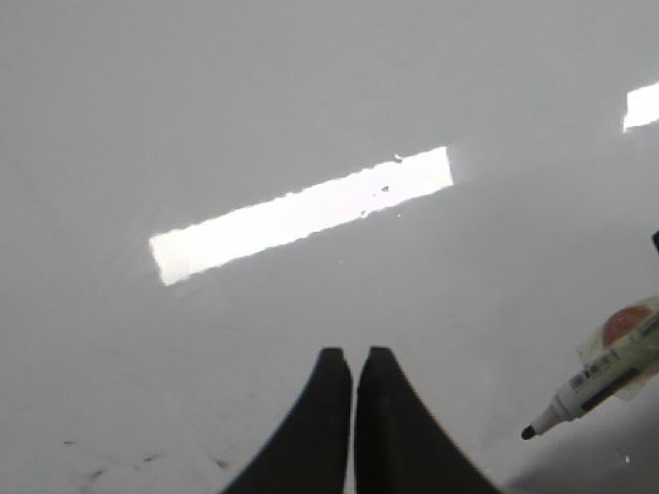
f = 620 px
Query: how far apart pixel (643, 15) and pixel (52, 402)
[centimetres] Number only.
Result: 45.7
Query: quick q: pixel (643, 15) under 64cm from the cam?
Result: Yes.
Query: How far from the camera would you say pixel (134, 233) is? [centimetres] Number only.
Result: 31.6
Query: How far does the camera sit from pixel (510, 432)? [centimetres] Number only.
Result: 30.1
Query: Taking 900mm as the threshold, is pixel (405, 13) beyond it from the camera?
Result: No.
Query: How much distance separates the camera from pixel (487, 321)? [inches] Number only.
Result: 12.7
